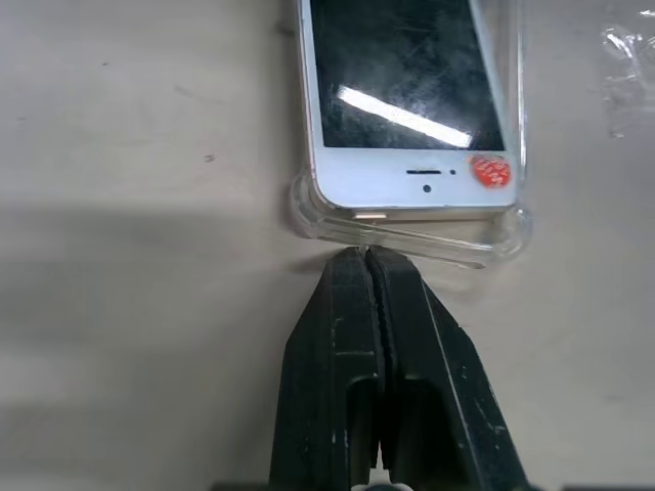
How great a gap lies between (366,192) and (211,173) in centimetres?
4.1

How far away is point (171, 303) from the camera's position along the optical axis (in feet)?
0.303

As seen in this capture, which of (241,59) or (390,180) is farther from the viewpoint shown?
(241,59)

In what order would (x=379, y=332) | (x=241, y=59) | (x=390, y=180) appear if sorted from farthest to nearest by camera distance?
(x=241, y=59), (x=390, y=180), (x=379, y=332)

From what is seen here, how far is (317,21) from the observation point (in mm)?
109

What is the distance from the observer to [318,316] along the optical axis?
0.071 meters

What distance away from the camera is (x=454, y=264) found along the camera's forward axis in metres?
0.106

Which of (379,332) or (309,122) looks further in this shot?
(309,122)

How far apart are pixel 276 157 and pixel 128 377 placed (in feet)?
0.210

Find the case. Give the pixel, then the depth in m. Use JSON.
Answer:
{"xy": [509, 219], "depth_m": 0.109}

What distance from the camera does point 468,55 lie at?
0.377 feet

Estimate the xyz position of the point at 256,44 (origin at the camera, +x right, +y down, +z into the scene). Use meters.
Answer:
(-0.021, -0.060, 0.120)

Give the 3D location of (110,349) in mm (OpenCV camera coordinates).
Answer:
(-47, 23, 87)

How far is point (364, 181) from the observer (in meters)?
0.095

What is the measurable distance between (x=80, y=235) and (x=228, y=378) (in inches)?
1.96

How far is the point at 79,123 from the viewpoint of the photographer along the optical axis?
10.6 centimetres

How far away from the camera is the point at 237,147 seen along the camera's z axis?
10.8cm
